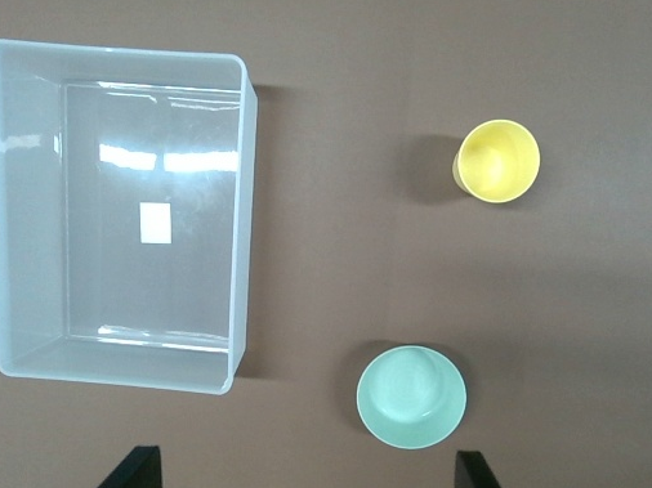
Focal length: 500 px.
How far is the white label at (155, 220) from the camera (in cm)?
57.9
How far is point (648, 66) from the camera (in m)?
0.528
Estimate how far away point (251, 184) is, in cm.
54.5
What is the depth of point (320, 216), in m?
0.565
